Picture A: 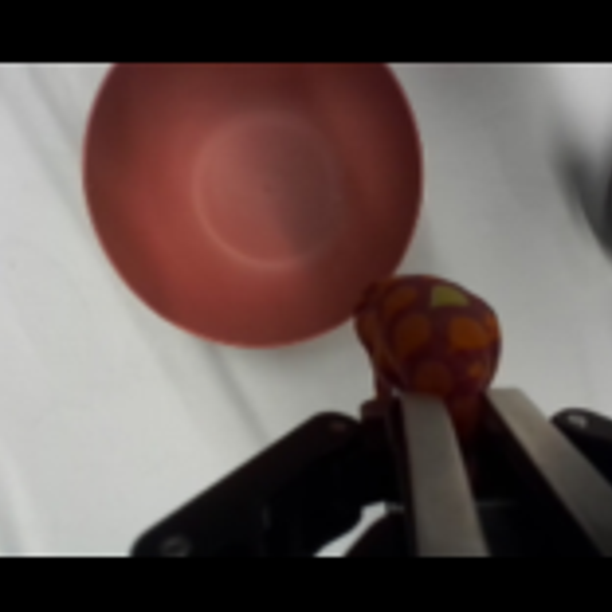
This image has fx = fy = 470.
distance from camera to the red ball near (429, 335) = 12.4 cm
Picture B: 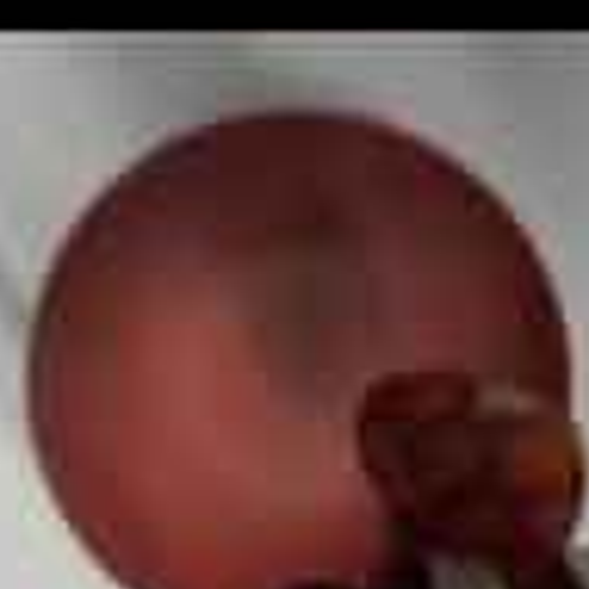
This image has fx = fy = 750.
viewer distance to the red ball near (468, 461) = 12.2 cm
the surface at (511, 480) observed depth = 11.8 cm
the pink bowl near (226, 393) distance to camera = 29.4 cm
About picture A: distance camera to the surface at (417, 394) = 11.7 cm
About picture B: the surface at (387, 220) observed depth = 27.7 cm
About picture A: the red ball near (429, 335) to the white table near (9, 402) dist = 32.7 cm
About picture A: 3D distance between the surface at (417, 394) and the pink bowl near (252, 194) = 21.6 cm
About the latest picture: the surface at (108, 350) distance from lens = 27.1 cm
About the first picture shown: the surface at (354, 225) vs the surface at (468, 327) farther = The surface at (354, 225)
